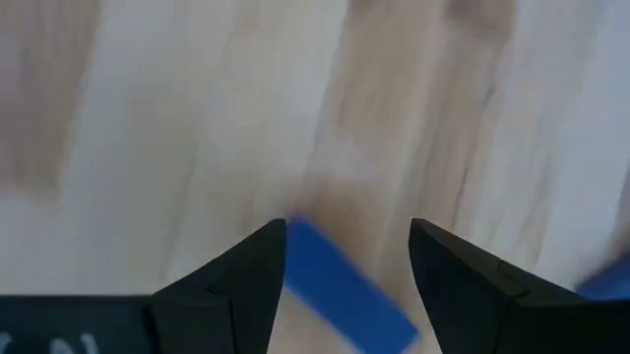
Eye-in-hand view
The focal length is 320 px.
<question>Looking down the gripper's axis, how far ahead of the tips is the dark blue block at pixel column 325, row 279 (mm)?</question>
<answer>About 8mm.</answer>
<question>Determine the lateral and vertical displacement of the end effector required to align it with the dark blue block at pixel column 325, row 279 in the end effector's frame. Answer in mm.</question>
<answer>8mm left, 26mm down.</answer>
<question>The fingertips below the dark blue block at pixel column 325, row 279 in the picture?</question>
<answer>No.</answer>
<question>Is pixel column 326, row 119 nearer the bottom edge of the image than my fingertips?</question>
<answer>No.</answer>
